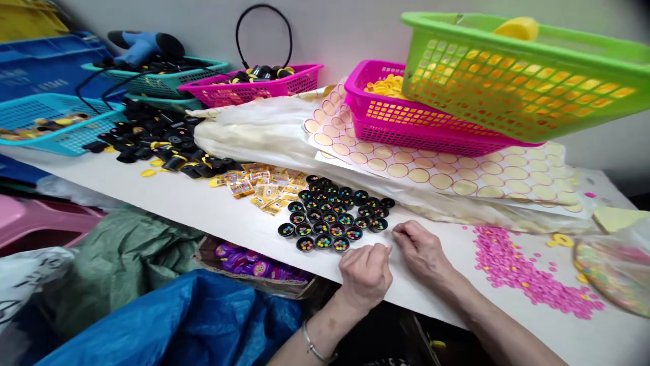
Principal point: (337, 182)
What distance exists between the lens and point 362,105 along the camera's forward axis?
0.889ft

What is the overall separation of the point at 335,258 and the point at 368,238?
0.083m

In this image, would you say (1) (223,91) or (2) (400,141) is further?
(1) (223,91)

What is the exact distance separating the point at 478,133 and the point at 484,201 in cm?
18.0

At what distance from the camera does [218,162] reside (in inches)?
16.32

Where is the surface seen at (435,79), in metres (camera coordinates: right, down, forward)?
(0.113, -0.157, 0.186)

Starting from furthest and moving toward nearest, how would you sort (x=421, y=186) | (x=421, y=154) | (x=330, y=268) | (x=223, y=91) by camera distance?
(x=223, y=91), (x=421, y=154), (x=421, y=186), (x=330, y=268)

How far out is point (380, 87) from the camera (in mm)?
366

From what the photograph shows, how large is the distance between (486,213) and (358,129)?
35.1 centimetres

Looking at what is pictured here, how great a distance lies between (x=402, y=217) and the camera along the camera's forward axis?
366 millimetres

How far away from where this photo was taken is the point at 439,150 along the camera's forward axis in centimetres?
33.9

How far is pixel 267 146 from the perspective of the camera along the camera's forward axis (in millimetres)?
389

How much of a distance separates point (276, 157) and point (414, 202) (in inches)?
13.31

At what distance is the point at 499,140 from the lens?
0.897ft

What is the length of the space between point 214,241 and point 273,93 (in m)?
0.527

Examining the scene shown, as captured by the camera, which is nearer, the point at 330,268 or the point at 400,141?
the point at 330,268

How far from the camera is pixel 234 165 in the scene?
0.419m

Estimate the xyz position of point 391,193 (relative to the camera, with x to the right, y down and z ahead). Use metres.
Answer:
(0.111, 0.033, 0.329)

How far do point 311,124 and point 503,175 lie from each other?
404 millimetres

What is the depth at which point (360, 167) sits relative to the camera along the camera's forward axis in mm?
328

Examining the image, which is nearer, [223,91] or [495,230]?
[495,230]

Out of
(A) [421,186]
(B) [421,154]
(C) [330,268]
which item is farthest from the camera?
(B) [421,154]

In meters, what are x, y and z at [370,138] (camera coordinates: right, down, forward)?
(0.071, -0.122, 0.342)
